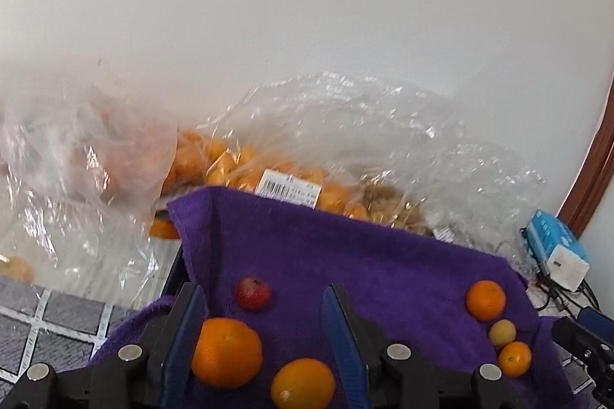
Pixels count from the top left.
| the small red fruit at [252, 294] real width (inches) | 1.0 |
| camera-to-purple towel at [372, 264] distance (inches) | 10.6 |
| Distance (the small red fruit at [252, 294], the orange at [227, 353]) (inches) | 2.1 |
